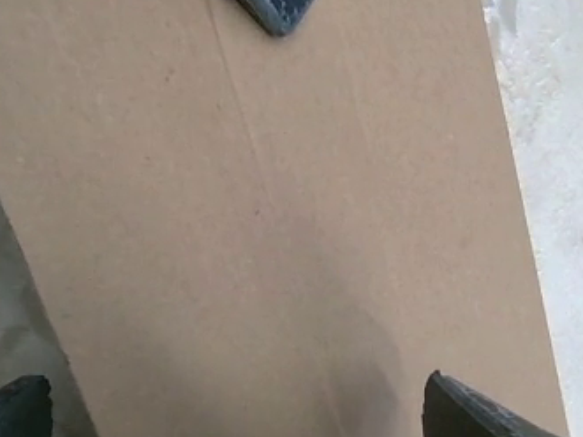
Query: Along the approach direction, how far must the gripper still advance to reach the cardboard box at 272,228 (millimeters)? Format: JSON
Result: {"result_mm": 16}
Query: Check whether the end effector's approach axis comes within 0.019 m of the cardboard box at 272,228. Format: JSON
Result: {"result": false}
